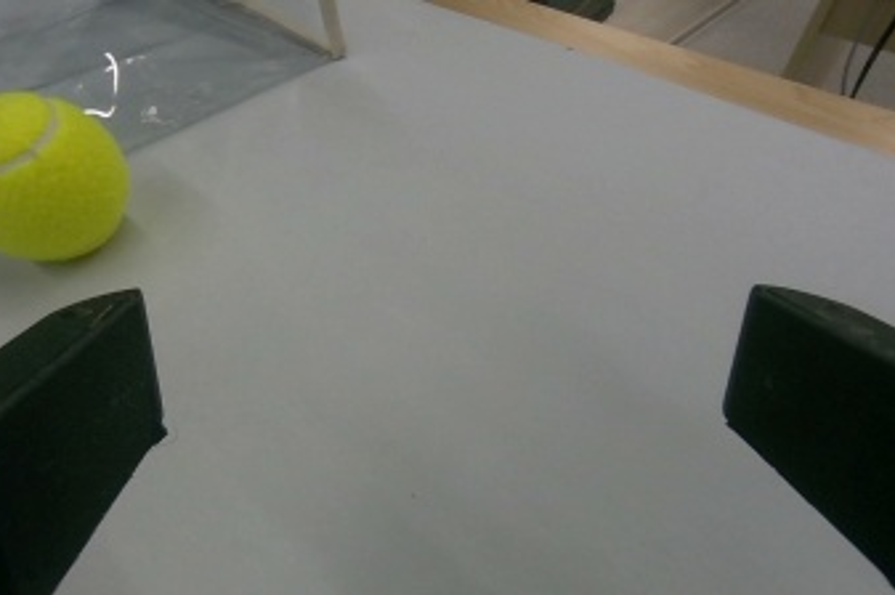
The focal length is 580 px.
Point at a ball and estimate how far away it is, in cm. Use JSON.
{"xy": [35, 171], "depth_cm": 21.2}
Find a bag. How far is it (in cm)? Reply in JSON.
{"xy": [104, 51], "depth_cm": 39.0}
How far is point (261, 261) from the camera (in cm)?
25.5
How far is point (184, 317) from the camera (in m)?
0.234
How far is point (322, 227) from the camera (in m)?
0.270
